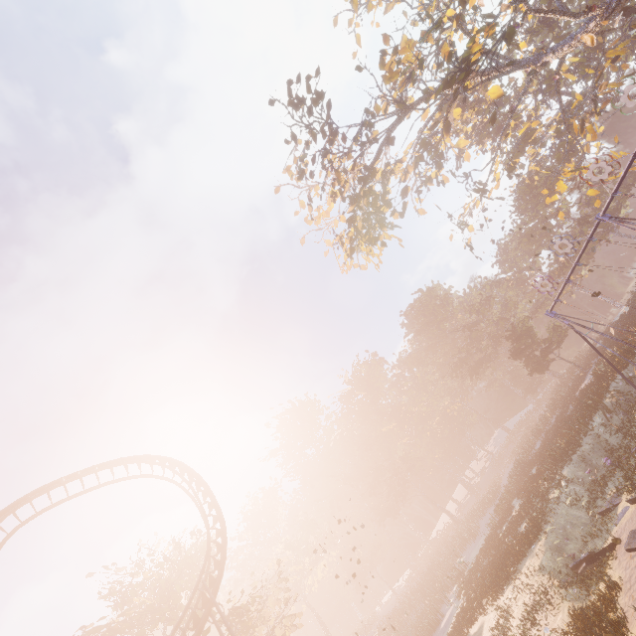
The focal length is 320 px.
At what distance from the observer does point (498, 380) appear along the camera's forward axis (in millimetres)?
74500

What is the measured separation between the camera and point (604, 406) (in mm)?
19906

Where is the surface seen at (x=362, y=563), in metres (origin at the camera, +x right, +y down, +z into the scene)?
(7.83, 43.55, 56.31)

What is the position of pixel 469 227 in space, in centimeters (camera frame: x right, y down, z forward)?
(1182, -709, 2481)

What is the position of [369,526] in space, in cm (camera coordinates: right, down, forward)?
(1259, 5123, 7825)

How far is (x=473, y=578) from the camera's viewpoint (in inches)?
1043

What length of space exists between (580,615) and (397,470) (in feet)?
155

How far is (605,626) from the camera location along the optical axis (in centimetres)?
968

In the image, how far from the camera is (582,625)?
10.2 meters

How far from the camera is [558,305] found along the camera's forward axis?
56.1 m

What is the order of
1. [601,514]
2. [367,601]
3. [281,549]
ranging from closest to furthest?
[601,514] < [281,549] < [367,601]

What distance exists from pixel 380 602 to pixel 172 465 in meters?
78.9

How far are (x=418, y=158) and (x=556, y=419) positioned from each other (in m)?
31.5

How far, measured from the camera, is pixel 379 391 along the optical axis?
71.9 metres

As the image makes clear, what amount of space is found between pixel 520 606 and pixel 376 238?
24.6 meters

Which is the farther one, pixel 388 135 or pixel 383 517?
pixel 383 517

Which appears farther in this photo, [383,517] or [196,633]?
[383,517]

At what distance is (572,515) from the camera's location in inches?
628

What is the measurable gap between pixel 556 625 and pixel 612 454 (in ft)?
32.9

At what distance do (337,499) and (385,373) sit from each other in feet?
102

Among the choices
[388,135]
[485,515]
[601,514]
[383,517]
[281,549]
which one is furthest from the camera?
[281,549]

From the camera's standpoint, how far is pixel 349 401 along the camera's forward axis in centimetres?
6925

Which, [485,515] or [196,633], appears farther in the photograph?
[485,515]
